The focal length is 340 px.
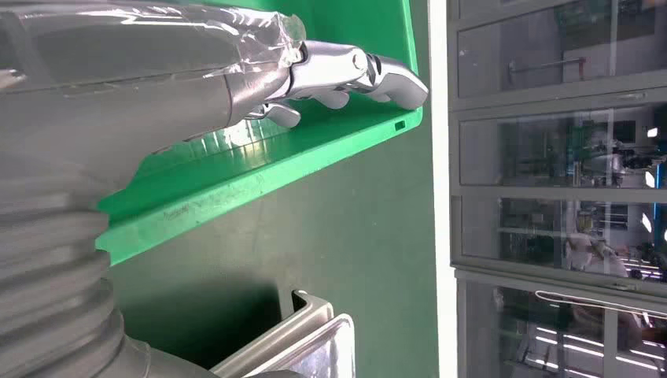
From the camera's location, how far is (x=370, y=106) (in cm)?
40.0

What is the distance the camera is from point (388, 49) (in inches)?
14.24

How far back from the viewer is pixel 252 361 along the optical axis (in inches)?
10.08
